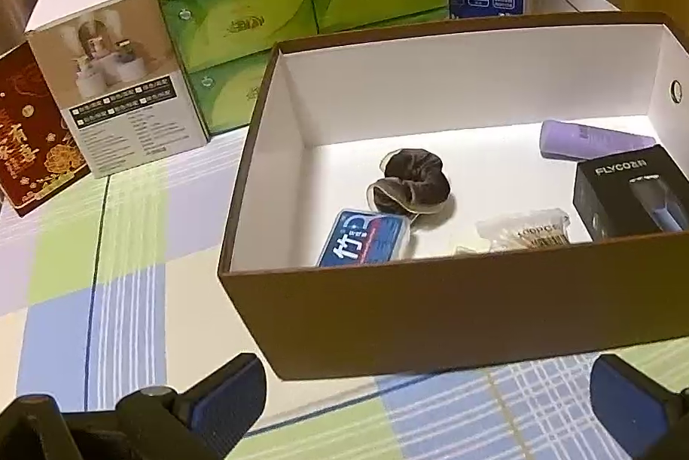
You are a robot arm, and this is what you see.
Placing cropped thumbnails of the lilac tube and the blue-labelled packet at column 365, row 240 side by side in their original left-to-right order, which would be at the left end, the lilac tube or the blue-labelled packet at column 365, row 240? the blue-labelled packet
Which would more easily pass through a narrow gap, the brown storage box at column 516, row 304 or the dark scrunchie? the dark scrunchie
A person stands across from the camera looking straight at it. To that person, is the lilac tube on the right or left side of the dark scrunchie? left
With the camera held level facing north, which way from centre lies the black FLYCO carton at column 640, row 202, west or east? east
